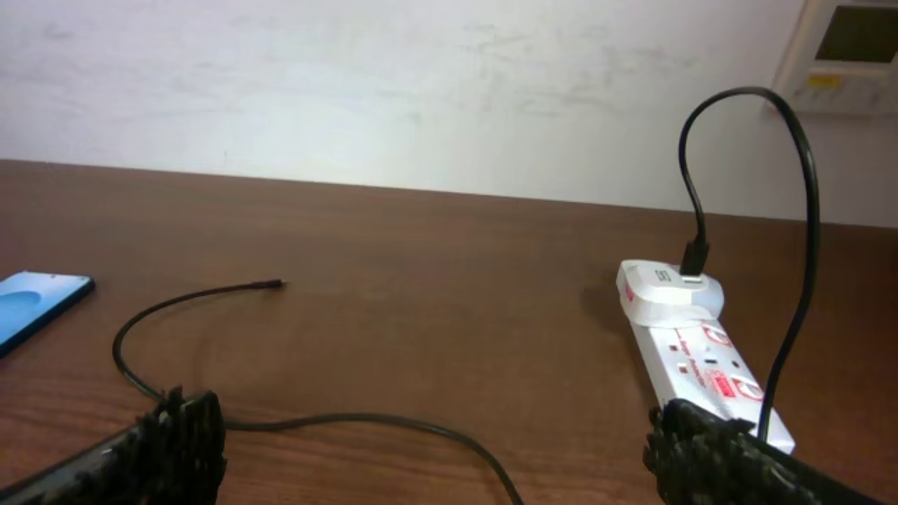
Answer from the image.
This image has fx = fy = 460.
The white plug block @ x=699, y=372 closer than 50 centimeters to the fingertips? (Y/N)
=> Y
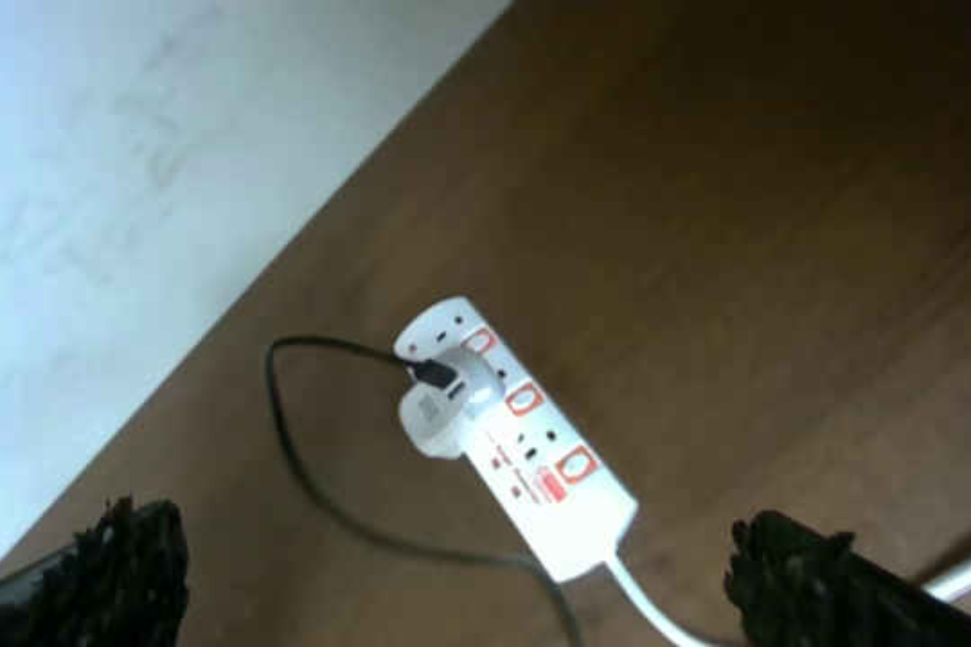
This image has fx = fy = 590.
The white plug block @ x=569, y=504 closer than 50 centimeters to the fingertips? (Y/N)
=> Y
